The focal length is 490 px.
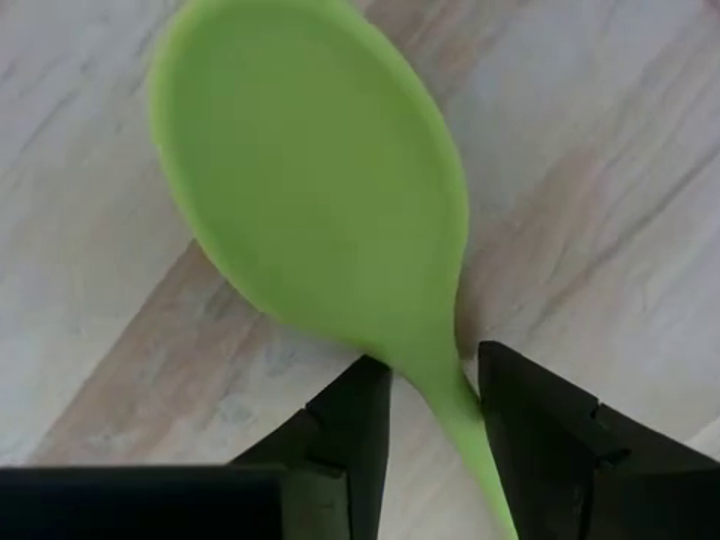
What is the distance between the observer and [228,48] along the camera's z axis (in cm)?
7.3

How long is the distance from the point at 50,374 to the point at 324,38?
7.6cm

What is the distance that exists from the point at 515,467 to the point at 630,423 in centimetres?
2.2

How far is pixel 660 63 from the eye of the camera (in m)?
0.073

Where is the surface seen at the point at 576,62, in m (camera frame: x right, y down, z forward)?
(0.033, -0.032, 0.073)

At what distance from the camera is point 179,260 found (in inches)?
3.27

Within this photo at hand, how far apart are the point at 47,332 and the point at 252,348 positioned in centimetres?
3.5

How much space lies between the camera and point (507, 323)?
0.300 feet

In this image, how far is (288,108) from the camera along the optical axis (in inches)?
3.03

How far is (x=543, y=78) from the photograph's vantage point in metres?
0.073

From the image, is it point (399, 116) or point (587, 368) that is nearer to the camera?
point (399, 116)

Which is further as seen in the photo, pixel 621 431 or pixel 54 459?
pixel 54 459

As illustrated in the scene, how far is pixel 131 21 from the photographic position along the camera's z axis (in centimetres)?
6.8

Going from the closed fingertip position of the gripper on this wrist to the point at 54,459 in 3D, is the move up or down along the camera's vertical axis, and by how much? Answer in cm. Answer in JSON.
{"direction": "down", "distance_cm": 1.8}

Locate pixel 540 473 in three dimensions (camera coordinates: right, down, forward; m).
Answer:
(0.027, 0.030, 0.070)

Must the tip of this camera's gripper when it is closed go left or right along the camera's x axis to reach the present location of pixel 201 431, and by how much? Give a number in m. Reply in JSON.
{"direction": "left", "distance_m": 0.047}

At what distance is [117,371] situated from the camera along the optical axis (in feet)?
0.299

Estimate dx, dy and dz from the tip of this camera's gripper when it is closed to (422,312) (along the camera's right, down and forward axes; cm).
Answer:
(-0.3, -1.2, -1.8)

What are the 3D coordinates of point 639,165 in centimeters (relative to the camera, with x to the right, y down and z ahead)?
(4.7, -1.8, 8.0)

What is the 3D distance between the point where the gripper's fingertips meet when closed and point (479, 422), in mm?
17

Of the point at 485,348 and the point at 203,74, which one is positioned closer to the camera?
the point at 203,74

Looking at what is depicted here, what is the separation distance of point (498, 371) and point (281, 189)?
0.165ft

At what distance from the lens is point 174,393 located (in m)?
0.094

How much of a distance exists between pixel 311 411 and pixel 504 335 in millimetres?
42

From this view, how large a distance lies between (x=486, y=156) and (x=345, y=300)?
0.116ft
